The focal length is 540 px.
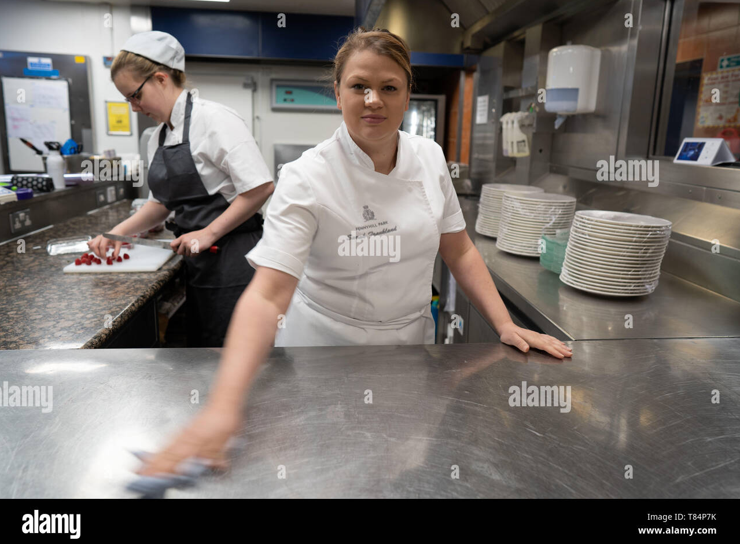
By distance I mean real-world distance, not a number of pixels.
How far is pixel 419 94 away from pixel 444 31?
547 millimetres

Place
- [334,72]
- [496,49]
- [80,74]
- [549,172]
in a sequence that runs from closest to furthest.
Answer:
[334,72]
[549,172]
[496,49]
[80,74]

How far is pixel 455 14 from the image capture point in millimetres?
3692

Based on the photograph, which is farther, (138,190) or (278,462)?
(138,190)

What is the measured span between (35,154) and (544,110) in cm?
428

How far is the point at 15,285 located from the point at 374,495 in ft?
5.47

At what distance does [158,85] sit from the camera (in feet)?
6.74

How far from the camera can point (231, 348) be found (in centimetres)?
92

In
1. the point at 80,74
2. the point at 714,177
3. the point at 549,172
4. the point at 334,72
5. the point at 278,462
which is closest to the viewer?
the point at 278,462

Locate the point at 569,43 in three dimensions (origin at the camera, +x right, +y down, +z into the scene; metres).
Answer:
(0.96, -1.10, 2.60)

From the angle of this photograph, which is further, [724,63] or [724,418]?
[724,63]

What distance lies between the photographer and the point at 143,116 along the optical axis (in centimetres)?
483

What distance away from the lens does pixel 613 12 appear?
2.44 metres

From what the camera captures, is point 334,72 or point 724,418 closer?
point 724,418

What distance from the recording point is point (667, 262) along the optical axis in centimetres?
207

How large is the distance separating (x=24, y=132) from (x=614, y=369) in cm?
516

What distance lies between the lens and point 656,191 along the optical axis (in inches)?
81.2

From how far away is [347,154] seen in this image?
1.29 m

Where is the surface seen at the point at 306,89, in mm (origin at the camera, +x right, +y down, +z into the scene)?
(-589, -1686, 4997)

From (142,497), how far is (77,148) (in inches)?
137

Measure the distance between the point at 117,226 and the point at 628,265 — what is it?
194 centimetres

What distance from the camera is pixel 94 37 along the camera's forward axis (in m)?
4.66

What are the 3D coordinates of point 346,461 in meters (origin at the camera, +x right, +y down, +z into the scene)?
(-0.03, 0.26, 0.73)
